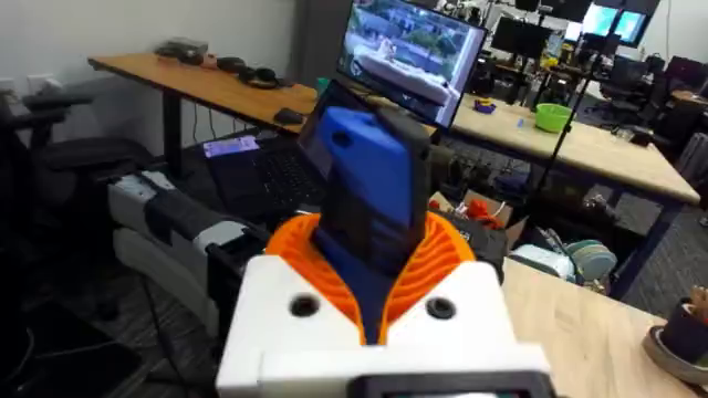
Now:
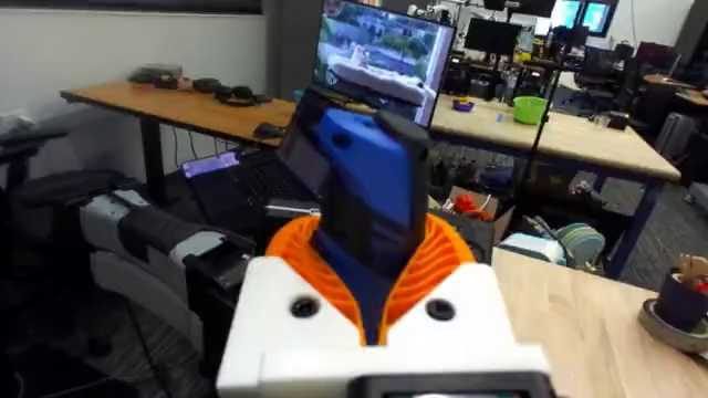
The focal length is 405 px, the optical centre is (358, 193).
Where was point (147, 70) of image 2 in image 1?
[173, 43]
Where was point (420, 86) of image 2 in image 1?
[445, 86]
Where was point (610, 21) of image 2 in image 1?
[643, 32]
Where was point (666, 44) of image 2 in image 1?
[699, 61]
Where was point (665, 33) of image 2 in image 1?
[700, 50]
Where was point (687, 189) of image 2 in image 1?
[704, 212]
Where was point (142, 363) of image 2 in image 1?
[148, 330]
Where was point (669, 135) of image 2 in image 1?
[692, 155]
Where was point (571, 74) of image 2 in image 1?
[597, 83]
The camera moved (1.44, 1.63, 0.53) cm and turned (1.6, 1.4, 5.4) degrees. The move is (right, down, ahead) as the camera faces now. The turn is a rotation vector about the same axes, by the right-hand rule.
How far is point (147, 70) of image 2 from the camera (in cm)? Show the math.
Same point in image 1: (173, 43)
Lens distortion: small
Without the rotation = (173, 43) rotated by (-1.6, -1.4, -5.4) degrees = (150, 73)
Shift in x = 150 − 147 = 3 px, too small to triangulate
Depth by eye ≈ 220.6 cm
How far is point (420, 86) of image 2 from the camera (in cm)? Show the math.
Same point in image 1: (445, 86)
Lens distortion: small
Without the rotation = (445, 86) rotated by (-1.6, -1.4, -5.4) degrees = (424, 91)
Shift in y = 91 − 86 = 5 px, too small to triangulate
Depth by eye ≈ 143.7 cm
